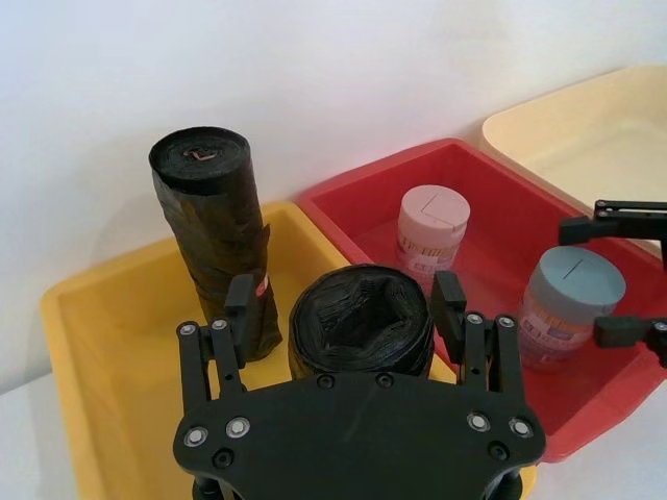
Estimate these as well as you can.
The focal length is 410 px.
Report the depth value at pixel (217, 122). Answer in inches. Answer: The camera is 9.9in from pixel (217, 122).
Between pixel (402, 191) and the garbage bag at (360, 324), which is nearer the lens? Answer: The garbage bag at (360, 324) is the nearer one.
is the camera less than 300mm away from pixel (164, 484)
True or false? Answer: true
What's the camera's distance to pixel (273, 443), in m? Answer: About 0.103m from the camera.
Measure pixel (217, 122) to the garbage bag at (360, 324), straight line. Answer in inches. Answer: About 7.0in, straight-line.
